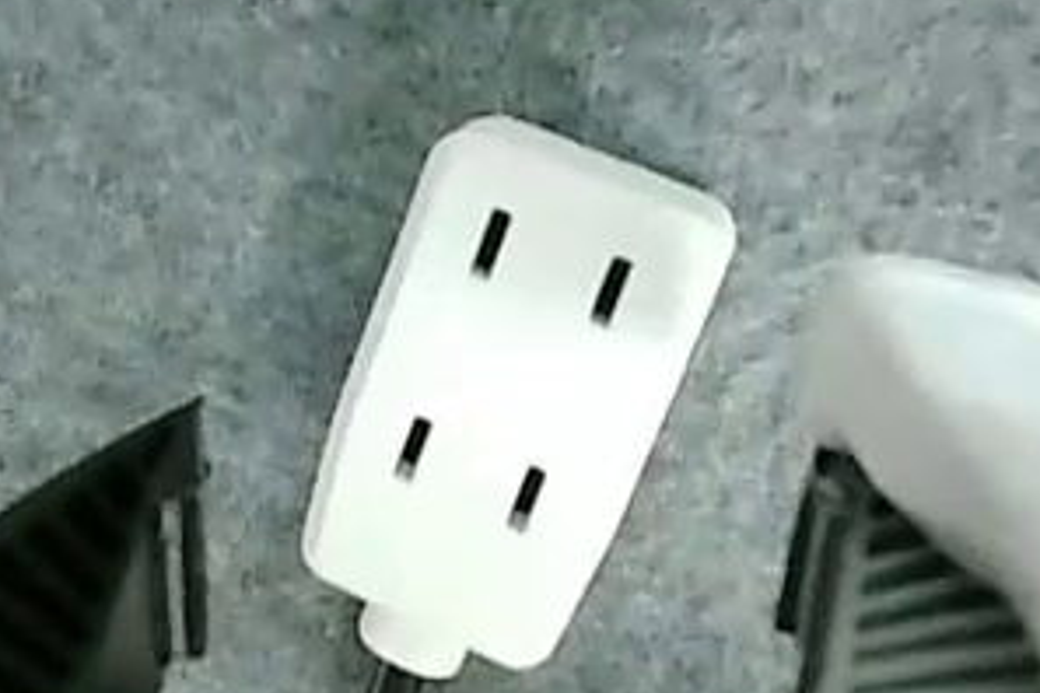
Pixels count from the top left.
What would you say the width of the four-slot socket is, in inches? Digits only.
1.3
What's your best estimate of how long the four-slot socket is, in inches? Digits only.
2.4
